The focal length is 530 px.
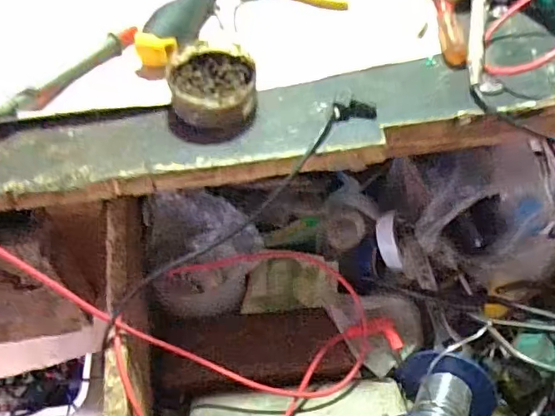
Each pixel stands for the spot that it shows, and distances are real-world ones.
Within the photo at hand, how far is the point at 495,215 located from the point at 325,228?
149mm

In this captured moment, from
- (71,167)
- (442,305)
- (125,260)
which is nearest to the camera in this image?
(71,167)

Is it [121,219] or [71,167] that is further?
[121,219]

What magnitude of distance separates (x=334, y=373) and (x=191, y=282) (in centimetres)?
12.9

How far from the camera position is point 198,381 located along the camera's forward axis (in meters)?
0.40

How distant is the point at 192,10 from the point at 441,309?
300 millimetres

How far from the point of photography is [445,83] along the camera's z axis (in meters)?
0.34

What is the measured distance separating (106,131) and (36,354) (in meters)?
0.53

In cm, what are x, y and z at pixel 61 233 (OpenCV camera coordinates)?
(-16.7, 2.0, 40.8)

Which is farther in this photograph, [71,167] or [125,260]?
[125,260]

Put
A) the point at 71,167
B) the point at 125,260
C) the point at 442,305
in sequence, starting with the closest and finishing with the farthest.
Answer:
the point at 71,167 < the point at 125,260 < the point at 442,305

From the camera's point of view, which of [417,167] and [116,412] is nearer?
[116,412]

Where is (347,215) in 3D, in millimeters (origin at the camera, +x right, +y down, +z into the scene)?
(60, 6, 455)

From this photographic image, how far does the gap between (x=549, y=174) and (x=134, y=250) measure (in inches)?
12.87

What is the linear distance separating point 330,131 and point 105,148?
0.444 feet

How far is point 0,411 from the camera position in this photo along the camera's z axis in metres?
0.75

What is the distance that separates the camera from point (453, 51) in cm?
35.5

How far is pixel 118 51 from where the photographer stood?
1.213 feet

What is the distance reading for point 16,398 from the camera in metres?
0.75

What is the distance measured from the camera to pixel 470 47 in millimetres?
353

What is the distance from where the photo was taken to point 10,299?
410 millimetres

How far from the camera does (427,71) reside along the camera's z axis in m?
0.35

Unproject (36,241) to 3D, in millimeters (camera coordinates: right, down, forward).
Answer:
(-173, 24, 380)
